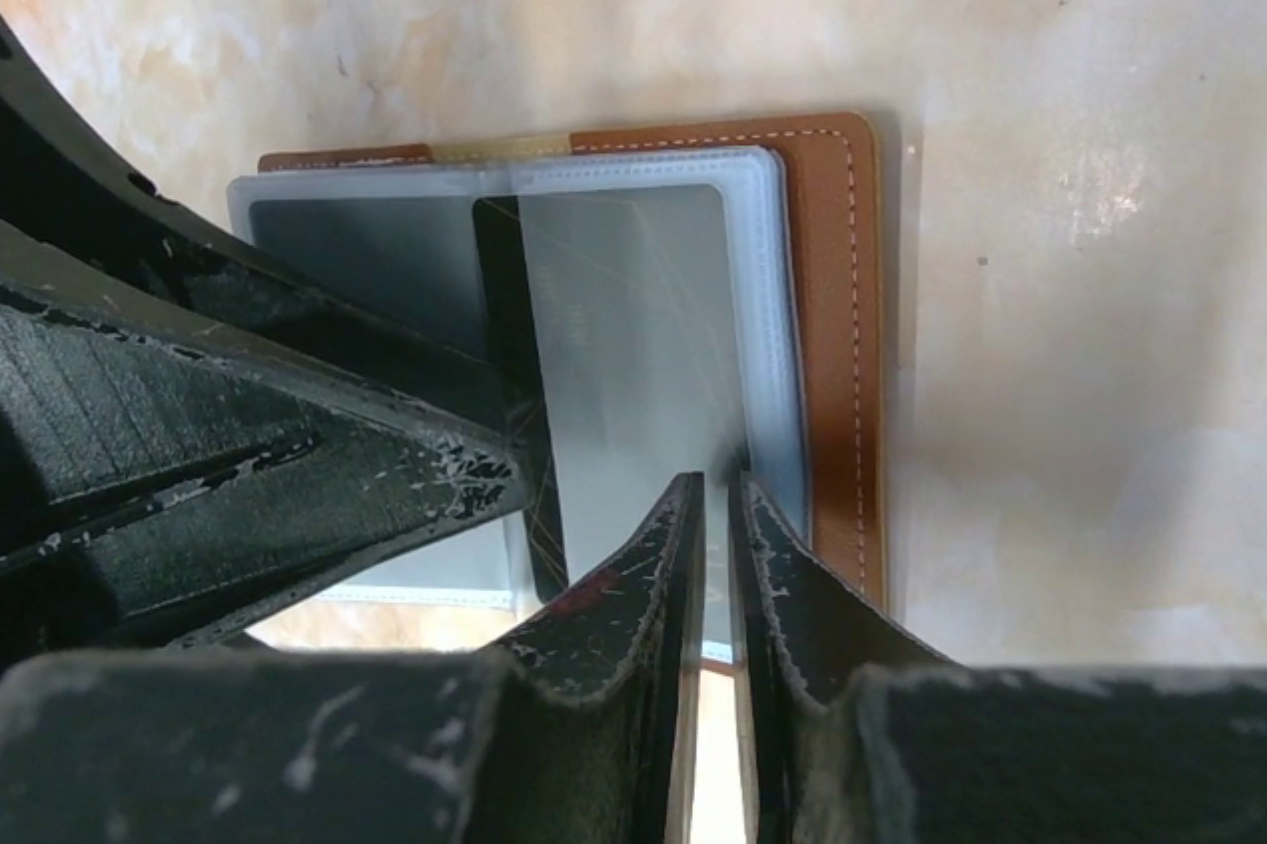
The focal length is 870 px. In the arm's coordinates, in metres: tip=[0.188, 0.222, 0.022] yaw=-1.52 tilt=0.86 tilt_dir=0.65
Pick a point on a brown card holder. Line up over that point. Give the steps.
Brown card holder: at (825, 146)
Where the gripper would land: (727, 485)
Error right in the image ≈ 0.017 m
Error up in the image ≈ 0.057 m
Image right, in the arm's axes = (cos(yaw), sin(yaw)) = (cos(-1.52), sin(-1.52)) = (0.051, -0.999)
Image up, in the arm's axes = (-sin(yaw), cos(yaw)) = (0.999, 0.051)
Move = error right × image right + error up × image up = 0.017 × (0.051, -0.999) + 0.057 × (0.999, 0.051) = (0.058, -0.014) m
Target = tip + move = (0.188, 0.222) + (0.058, -0.014) = (0.246, 0.208) m
Distance to move = √(0.058² + (-0.014)²) = 0.060 m
Lined up to begin with (within 0.02 m)? 0.060 ≥ 0.02, so no
